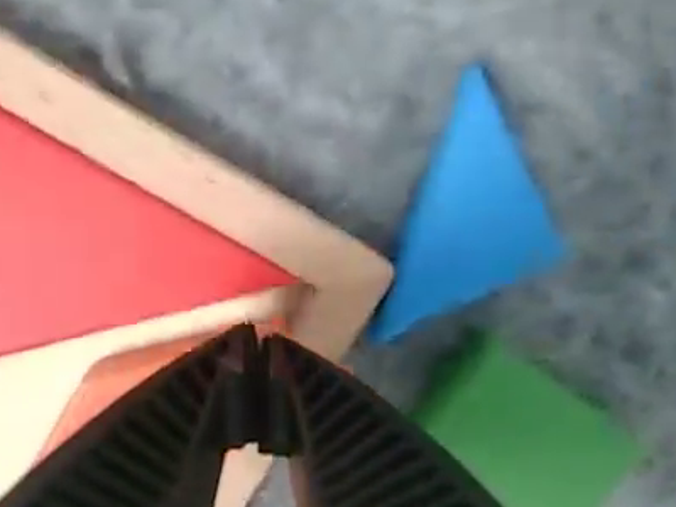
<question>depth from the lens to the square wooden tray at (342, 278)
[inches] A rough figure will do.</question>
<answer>5 in</answer>
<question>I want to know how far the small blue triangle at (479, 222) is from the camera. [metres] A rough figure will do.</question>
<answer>0.12 m</answer>
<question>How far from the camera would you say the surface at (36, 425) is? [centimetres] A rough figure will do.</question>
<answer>13 cm</answer>
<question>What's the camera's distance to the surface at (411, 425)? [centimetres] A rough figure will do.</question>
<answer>10 cm</answer>
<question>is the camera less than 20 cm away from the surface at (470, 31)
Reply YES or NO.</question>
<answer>YES</answer>
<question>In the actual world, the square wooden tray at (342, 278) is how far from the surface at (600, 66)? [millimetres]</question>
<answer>54 mm</answer>
